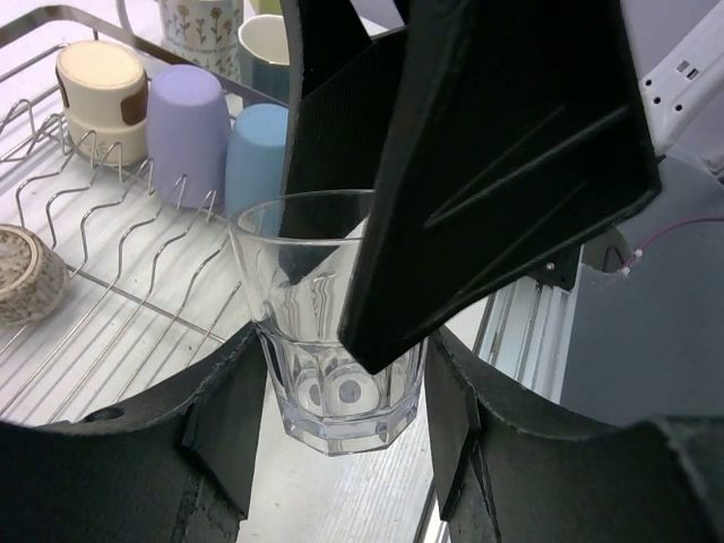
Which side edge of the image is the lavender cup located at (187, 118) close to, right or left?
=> Left.
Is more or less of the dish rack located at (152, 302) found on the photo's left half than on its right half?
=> More.
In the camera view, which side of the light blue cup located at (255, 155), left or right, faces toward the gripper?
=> Right.
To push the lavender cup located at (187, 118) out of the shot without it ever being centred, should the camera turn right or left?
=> Right.
